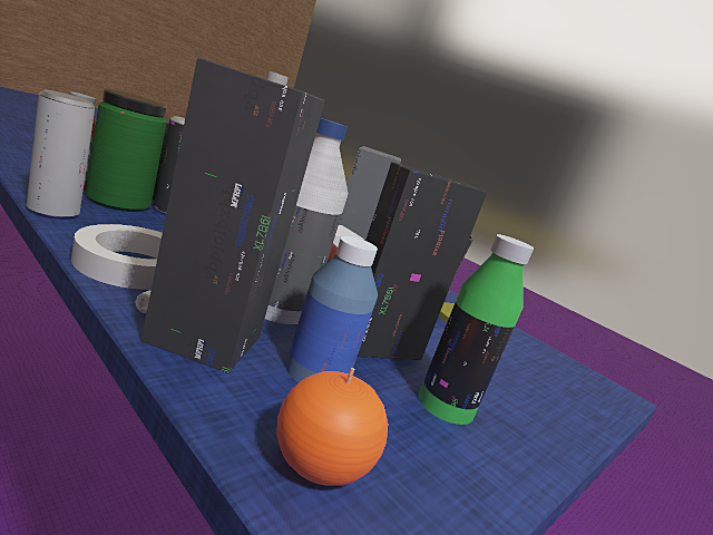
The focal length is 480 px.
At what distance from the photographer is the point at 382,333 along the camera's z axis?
458 mm

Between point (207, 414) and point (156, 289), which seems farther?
point (156, 289)

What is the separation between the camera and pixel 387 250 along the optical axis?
422 mm

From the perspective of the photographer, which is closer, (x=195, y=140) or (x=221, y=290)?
(x=195, y=140)

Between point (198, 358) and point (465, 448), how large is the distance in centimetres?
21.5

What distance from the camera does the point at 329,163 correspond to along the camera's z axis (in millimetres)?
442

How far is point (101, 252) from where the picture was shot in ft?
1.45

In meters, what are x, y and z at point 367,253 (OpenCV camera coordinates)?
(0.008, -0.011, 0.364)

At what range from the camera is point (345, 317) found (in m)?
0.36

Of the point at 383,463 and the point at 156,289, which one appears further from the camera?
the point at 156,289

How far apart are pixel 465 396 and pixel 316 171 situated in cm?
23.3

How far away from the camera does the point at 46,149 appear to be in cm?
51.5

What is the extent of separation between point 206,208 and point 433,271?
21.8cm

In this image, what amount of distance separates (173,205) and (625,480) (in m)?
2.34

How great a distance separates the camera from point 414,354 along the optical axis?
48.6 centimetres

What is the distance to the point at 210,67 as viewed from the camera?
0.31 m

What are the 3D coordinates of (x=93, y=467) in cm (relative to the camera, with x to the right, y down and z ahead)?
(-70.7, 53.7, 129.1)

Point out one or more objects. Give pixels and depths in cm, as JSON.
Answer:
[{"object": "can", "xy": [59, 155], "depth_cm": 52.0}, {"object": "bottle", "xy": [335, 312], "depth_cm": 36.3}, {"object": "jar", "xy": [126, 152], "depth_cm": 61.2}]
